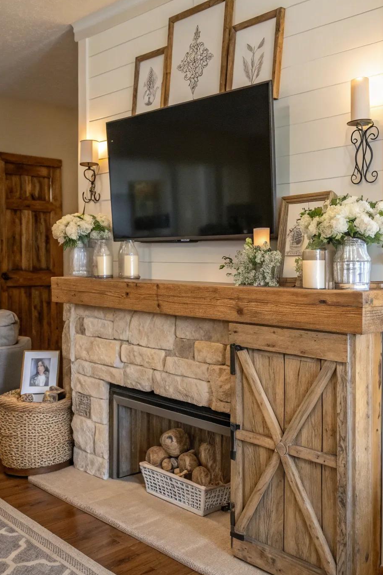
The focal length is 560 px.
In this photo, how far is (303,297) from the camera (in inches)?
78.2

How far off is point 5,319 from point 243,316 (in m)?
2.26

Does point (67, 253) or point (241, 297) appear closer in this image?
point (241, 297)

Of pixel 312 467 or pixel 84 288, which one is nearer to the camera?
pixel 312 467

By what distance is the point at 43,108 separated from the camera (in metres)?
5.27

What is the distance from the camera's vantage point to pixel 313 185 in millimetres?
2332

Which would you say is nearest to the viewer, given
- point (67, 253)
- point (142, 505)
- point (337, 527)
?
point (337, 527)

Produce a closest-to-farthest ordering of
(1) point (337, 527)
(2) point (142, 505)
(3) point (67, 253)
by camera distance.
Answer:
(1) point (337, 527) < (2) point (142, 505) < (3) point (67, 253)

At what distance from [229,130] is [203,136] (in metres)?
0.17

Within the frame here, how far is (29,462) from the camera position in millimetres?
3132

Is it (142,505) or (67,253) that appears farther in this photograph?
(67,253)

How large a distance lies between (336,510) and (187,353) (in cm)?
98

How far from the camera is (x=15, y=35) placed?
357cm

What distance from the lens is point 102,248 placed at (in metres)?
3.14

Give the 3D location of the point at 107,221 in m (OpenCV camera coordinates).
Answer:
(-0.49, -0.38, 3.28)

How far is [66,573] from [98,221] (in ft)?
5.95

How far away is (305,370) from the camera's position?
2.03 meters

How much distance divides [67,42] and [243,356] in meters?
2.61

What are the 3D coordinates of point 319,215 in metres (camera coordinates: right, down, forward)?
(0.47, -0.26, 2.06)

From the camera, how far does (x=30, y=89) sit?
4777 millimetres

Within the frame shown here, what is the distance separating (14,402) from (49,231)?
101 inches

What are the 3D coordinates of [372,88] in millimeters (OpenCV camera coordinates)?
(682, -746, 2112)

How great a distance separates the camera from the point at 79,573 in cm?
216
